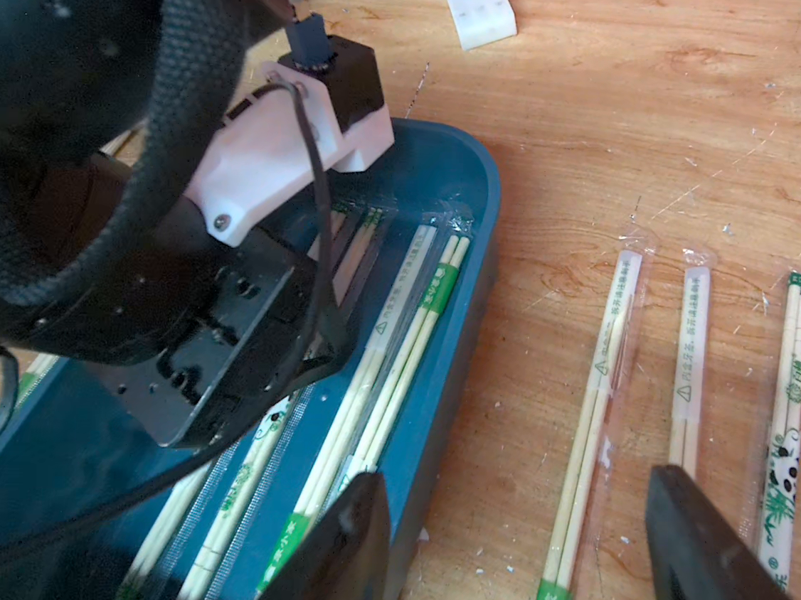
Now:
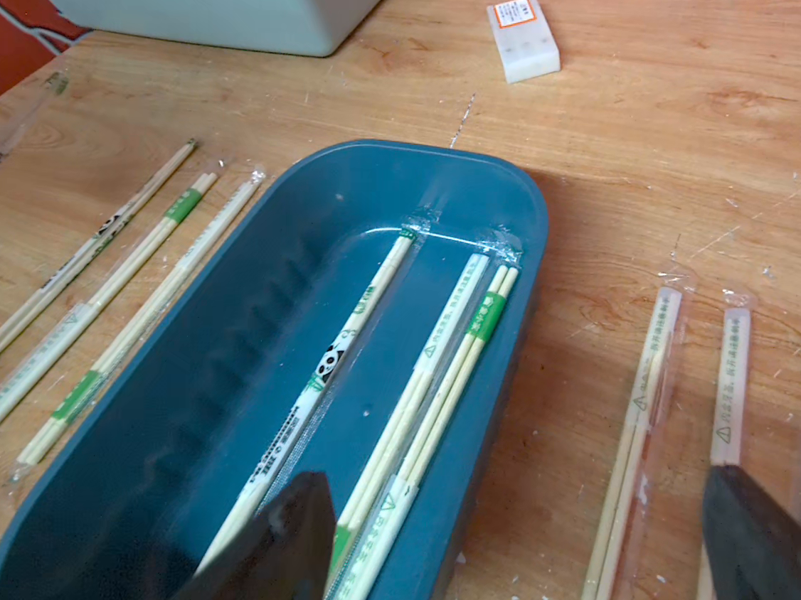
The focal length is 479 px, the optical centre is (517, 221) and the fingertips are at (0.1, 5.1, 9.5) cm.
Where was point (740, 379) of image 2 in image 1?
[700, 338]
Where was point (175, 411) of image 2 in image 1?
[106, 406]
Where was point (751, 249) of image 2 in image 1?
[711, 207]
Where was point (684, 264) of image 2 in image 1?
[644, 226]
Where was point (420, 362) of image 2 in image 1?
[371, 340]
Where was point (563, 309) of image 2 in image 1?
[523, 279]
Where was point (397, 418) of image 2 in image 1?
[351, 398]
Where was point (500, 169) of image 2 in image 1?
[454, 138]
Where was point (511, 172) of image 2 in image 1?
[465, 141]
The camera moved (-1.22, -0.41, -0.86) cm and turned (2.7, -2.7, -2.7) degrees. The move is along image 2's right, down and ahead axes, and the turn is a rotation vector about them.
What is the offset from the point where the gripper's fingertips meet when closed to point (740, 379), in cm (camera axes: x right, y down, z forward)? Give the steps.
In image 1: (700, 338)
Lens distortion: small
Corrected for the turn = (700, 338) rotated by (-2.7, 2.7, 2.7) degrees = (723, 374)
Parallax in x = 723 - 740 = -17 px
Pixels from centre = 723 - 517 = 206 px
Depth = (focal length * move right - pixels from centre * move ahead) / parallax = (479 * (-1.22) - 206 * (-0.86)) / (-17) = (-584.38 - (-177.16)) / (-17) = -407.22 / (-17) = 24.0 cm
Right of the camera: about 11.1 cm
Down from the camera: about 7.4 cm
From the fingertips = (right, down, depth) - fingertips = (11.1, 7.4, 24.0) - (0.1, 5.1, 9.5) = (11.0, 2.3, 14.5) cm
If I closed now, would that point be between the fingertips? no
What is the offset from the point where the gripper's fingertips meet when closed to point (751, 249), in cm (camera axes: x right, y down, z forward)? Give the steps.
In image 1: (711, 207)
Lens distortion: small, but non-square pixels can throw off triangulation
Depth by eye: about 28.0 cm
Right of the camera = (x - centre x) * depth / focal length = (751 - 517) * 28.0 / 479 = 13.7 cm
Down from the camera = (y - centre y) * depth / focal length = (249 - 221) * 28.0 / 479 = 1.6 cm
From the fingertips = (right, down, depth) - fingertips = (13.7, 1.6, 28.0) - (0.1, 5.1, 9.5) = (13.6, -3.5, 18.5) cm
If I closed now, would that point be between the fingertips? no
